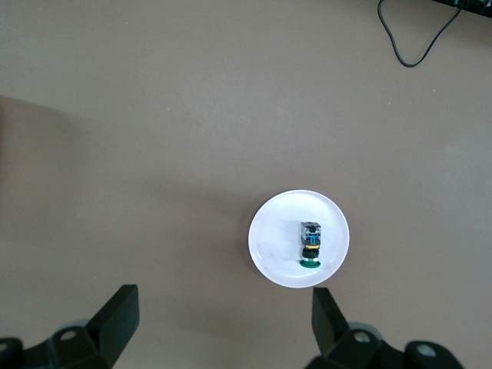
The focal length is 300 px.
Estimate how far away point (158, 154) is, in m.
0.542
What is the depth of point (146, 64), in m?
0.523
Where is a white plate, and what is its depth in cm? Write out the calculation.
Position in the image: (275, 247)
Endpoints: (248, 238), (348, 238)
Size in pixels = 348 - 248 = 100 px
Actual size: about 18.5 cm
Distance from the camera = focal length * actual size / size in pixels = 300 * 18.5 / 100 = 55.5 cm
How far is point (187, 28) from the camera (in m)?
0.517
